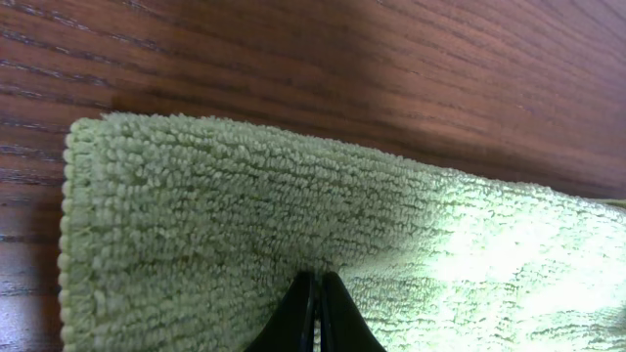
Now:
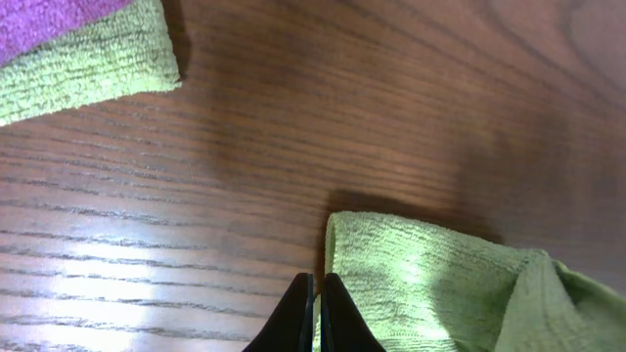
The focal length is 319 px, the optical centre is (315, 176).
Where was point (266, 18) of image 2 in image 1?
out of view
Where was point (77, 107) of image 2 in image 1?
out of view
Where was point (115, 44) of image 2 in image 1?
out of view
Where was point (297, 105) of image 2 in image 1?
out of view
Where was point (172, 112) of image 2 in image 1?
out of view
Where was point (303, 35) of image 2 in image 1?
out of view
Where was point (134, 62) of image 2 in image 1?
out of view
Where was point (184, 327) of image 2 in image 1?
out of view
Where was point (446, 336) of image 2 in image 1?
out of view
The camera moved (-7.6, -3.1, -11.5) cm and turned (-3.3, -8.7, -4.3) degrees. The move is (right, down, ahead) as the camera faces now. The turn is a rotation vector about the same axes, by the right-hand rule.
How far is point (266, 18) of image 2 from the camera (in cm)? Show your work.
In image 1: out of view, so can't triangulate
Depth by eye ≈ 15.2 cm
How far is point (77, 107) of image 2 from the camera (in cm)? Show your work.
In image 1: out of view, so can't triangulate
Depth by eye ≈ 13.3 cm
